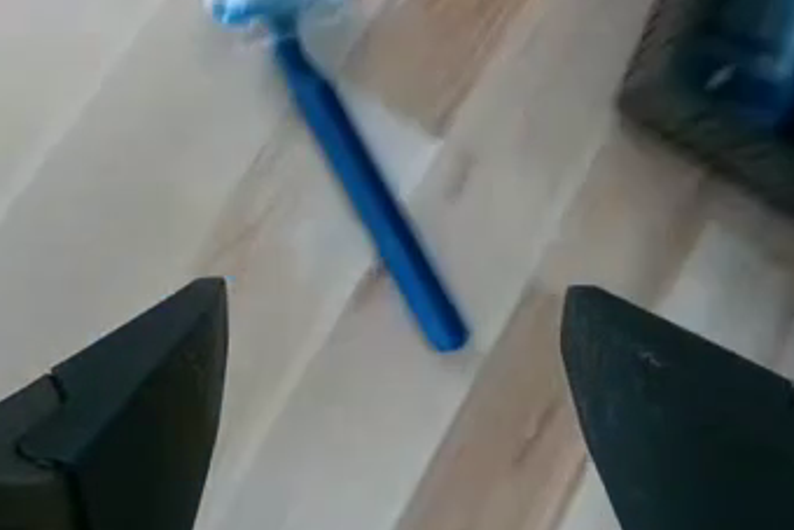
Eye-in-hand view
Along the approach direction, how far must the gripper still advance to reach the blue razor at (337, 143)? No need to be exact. approx. 11 cm
